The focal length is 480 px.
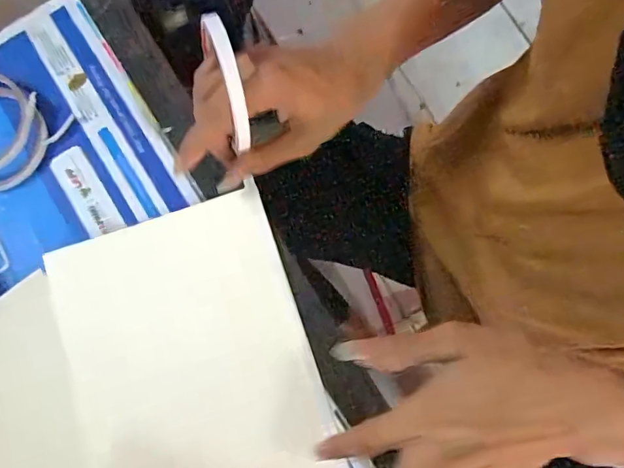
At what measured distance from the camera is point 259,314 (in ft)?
1.216

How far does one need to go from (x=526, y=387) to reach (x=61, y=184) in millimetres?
339

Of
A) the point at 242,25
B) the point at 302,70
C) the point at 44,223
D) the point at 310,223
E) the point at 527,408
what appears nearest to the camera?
the point at 527,408

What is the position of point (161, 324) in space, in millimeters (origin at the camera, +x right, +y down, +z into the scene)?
(-118, 71, 364)

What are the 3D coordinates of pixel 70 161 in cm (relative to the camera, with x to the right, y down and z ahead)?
(-18.5, -5.5, 35.2)

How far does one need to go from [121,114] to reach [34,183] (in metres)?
0.085

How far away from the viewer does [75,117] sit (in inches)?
14.15

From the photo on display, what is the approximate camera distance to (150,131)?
1.178 feet

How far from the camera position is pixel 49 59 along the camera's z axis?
36.5 cm

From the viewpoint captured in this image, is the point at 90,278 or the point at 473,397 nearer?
the point at 473,397

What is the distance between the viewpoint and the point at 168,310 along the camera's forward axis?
1.208ft

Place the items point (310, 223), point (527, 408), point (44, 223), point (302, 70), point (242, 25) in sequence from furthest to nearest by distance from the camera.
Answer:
1. point (242, 25)
2. point (310, 223)
3. point (44, 223)
4. point (302, 70)
5. point (527, 408)

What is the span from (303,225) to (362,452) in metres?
0.327

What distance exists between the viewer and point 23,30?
371mm

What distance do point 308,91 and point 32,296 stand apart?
0.247 meters

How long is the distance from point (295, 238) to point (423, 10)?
297 mm

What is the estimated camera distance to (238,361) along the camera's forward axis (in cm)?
35.7

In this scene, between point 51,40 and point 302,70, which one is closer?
point 302,70

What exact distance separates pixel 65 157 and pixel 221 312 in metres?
0.169

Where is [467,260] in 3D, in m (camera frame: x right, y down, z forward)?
(0.159, 0.027, 0.501)

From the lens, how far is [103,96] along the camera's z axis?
14.26 inches

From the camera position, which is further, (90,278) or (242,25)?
(242,25)

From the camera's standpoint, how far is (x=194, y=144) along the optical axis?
1.008 ft
